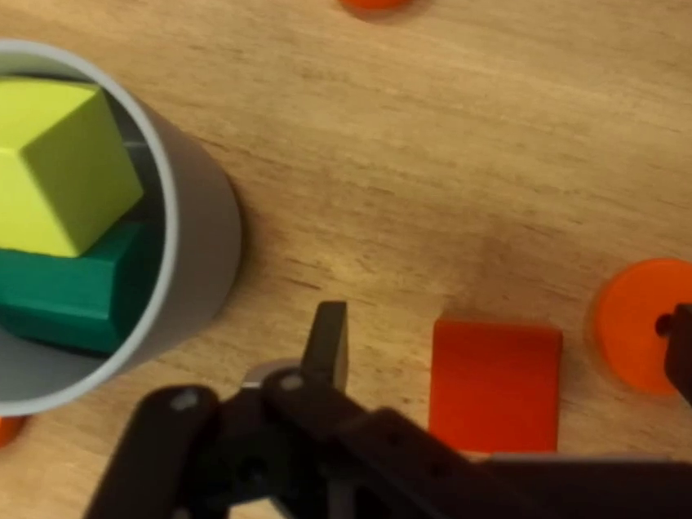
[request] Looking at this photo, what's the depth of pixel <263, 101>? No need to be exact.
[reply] Pixel <263, 101> sits about 19 cm away.
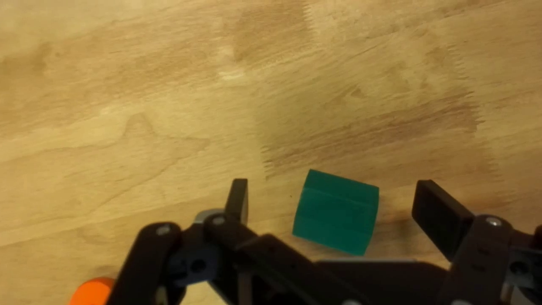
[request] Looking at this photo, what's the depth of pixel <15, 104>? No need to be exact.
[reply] Pixel <15, 104> sits about 25 cm away.
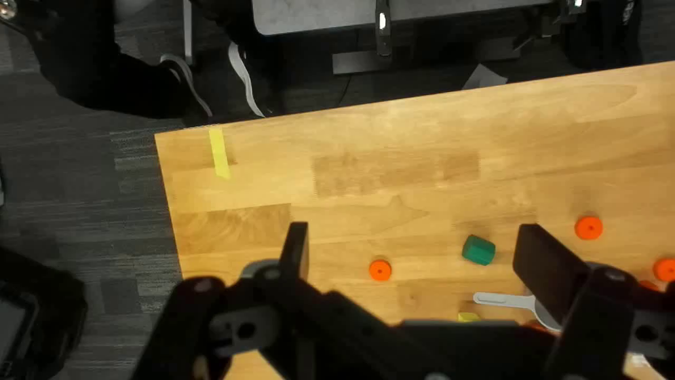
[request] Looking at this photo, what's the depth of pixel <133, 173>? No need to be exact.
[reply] Pixel <133, 173> sits about 154 cm away.
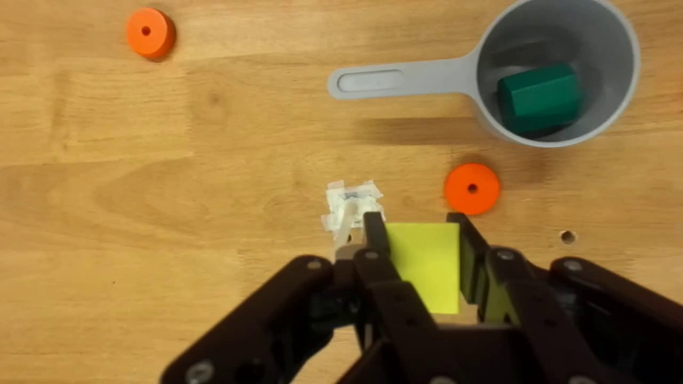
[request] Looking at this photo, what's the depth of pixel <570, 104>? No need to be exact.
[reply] Pixel <570, 104> sits about 24 cm away.
